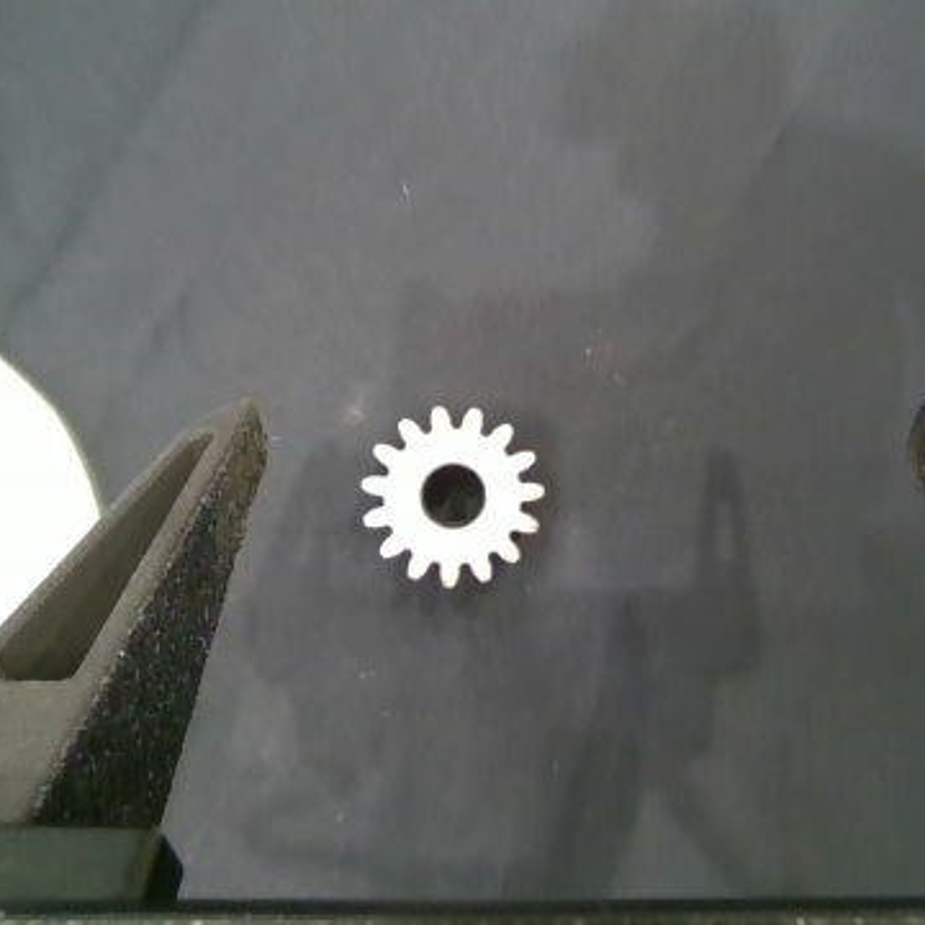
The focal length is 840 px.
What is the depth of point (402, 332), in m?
0.218
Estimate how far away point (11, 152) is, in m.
0.210
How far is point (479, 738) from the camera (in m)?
0.220
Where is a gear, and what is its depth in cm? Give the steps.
Location: (450, 486)
Opposite edges: (394, 555), (511, 439)
Size in pixels = sqrt((511 - 394)^2 + (555 - 439)^2) = 165 px
Real size ≈ 3.9 cm
Depth = focal length * real size / size in pixels = 840 * 3.9 / 165 = 19.9 cm
